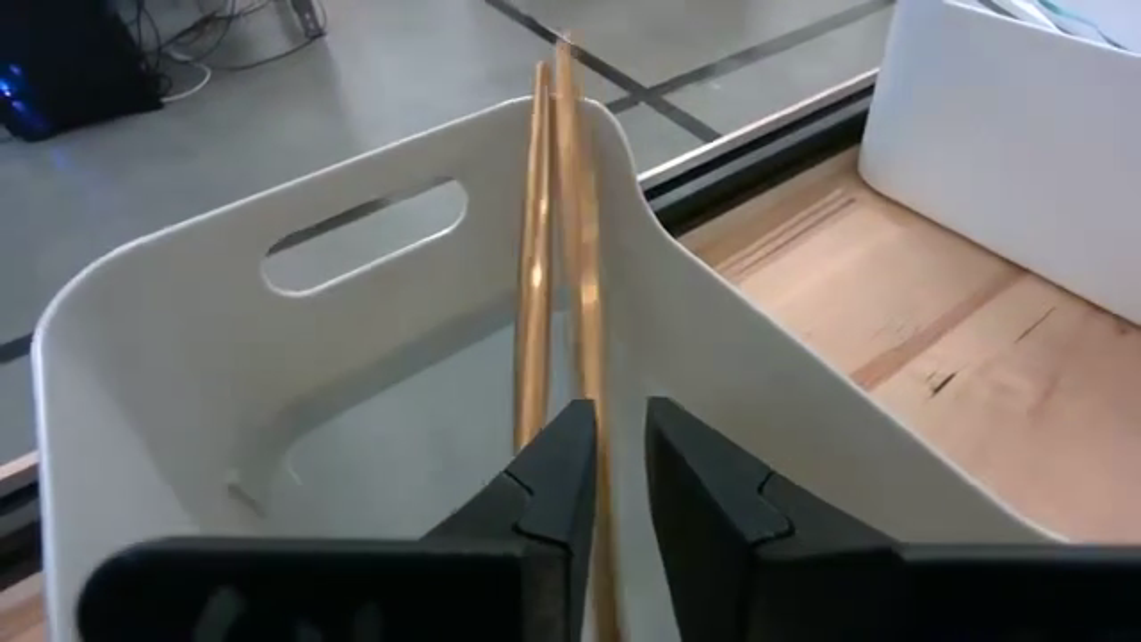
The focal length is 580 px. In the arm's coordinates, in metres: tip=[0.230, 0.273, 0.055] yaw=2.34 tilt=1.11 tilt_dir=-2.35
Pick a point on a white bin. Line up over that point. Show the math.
White bin: at (1004, 134)
Where the gripper would land: (624, 560)
Error right in the picture ≈ 0.140 m
Error up in the picture ≈ 0.126 m
Picture right, in the arm's axes = (cos(yaw), sin(yaw)) = (cos(2.34), sin(2.34)) = (-0.696, 0.718)
Picture up, in the arm's axes = (-sin(yaw), cos(yaw)) = (-0.718, -0.696)
Move = error right * picture right + error up * picture up = 0.140 * (-0.696, 0.718) + 0.126 * (-0.718, -0.696) = (-0.188, 0.013) m
Goal = tip + move = (0.230, 0.273) + (-0.188, 0.013) = (0.042, 0.286) m
Length of the move = sqrt((-0.188)^2 + 0.013^2) = 0.188 m
Lined up before the move (within 0.02 m)? 0.188 >= 0.02, so no
